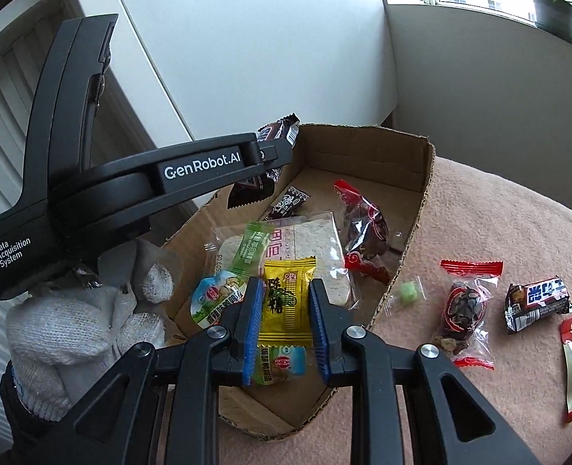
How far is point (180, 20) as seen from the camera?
161 mm

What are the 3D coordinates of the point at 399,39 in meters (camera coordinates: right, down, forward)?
(0.308, -0.513, 0.456)

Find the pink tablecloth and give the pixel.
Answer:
(501, 225)

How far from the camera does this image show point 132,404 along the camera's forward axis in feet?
0.140

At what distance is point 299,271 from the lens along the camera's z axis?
0.121 meters

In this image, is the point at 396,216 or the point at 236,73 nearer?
the point at 396,216

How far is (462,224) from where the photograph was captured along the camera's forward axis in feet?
0.622

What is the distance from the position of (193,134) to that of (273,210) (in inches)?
4.69

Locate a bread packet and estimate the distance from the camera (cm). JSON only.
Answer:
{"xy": [316, 245], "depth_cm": 17.8}

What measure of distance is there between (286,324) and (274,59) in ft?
1.038

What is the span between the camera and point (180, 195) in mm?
68

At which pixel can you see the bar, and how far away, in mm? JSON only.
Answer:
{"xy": [250, 190], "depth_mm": 153}

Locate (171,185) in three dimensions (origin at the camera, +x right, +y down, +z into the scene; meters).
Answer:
(-0.033, -0.013, 0.066)

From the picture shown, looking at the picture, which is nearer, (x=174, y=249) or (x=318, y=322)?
(x=318, y=322)

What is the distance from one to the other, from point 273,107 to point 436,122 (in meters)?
0.560

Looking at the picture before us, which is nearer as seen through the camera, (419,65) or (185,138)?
(185,138)

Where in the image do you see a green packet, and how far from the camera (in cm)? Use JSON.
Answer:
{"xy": [253, 245], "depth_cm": 18.2}

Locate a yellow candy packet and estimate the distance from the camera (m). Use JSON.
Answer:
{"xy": [287, 301], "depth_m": 0.112}

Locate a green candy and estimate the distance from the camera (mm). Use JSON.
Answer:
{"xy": [407, 293], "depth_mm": 164}

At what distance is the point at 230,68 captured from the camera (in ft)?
0.758

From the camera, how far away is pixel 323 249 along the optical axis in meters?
0.176

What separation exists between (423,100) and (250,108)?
22.36 inches

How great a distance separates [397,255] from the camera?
7.53 inches
